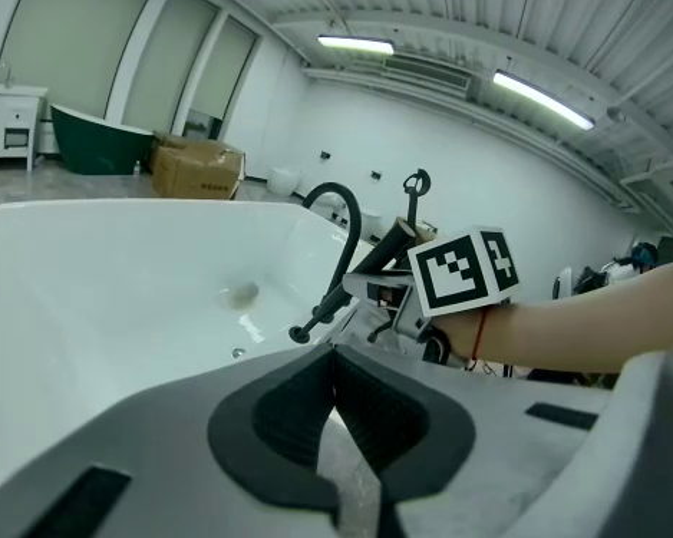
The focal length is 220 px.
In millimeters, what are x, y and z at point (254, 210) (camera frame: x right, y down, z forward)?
(-403, -283, 996)

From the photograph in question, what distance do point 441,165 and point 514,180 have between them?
116.3 cm

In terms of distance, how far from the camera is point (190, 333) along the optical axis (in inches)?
31.42

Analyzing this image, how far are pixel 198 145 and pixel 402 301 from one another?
276.4 centimetres

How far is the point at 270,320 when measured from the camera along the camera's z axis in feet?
3.469

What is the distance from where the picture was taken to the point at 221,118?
2.860m

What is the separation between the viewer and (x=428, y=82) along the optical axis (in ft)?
7.488

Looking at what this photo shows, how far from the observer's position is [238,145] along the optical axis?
3.290 meters

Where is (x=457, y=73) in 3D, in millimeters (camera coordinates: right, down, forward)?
(1587, -2452, 1907)

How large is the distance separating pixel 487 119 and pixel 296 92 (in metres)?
3.508

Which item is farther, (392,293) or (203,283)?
(203,283)

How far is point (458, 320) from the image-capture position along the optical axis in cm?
20.9

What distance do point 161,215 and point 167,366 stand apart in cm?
54.6

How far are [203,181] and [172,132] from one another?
5.125ft

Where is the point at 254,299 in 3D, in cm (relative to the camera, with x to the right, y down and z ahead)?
(-41.7, 16.0, 107.7)

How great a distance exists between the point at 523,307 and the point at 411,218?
1.155 meters

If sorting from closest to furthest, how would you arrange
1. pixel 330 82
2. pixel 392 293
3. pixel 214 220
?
1. pixel 392 293
2. pixel 214 220
3. pixel 330 82

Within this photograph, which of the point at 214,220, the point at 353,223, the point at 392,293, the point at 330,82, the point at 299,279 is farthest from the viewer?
the point at 330,82

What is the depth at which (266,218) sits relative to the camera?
108.0 centimetres

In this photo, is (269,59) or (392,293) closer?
(392,293)

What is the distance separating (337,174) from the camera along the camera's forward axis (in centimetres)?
377.8

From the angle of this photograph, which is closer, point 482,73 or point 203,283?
point 203,283

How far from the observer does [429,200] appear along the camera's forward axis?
3.193 meters
